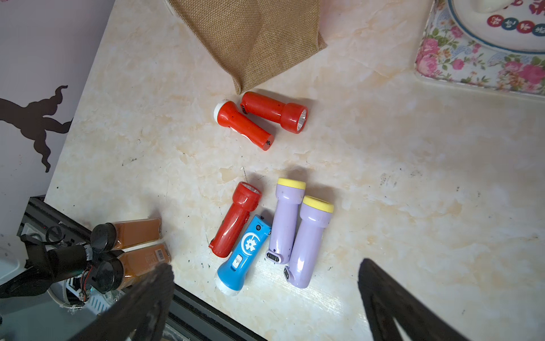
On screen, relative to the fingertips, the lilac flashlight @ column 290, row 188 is higher.
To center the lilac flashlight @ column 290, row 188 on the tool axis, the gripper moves 0.036m right and 0.073m down.
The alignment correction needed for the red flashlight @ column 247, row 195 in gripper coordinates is 0.032m left and 0.093m down.
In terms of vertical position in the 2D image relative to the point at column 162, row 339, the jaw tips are further up.
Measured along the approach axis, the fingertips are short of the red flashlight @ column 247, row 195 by 0.192m.
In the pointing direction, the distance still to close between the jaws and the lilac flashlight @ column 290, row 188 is 0.181m.
